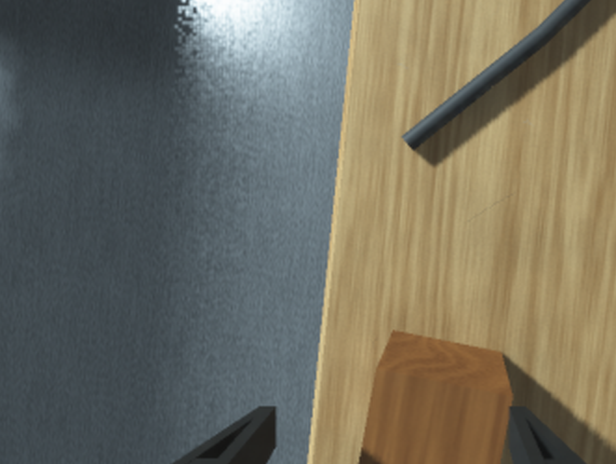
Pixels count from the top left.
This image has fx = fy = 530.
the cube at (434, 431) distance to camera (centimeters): 13.2
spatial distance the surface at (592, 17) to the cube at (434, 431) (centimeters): 12.7
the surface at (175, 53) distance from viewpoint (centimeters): 93.4
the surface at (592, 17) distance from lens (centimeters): 14.2
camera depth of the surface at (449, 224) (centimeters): 16.0
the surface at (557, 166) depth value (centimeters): 14.9
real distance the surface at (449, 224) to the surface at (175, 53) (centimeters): 86.6
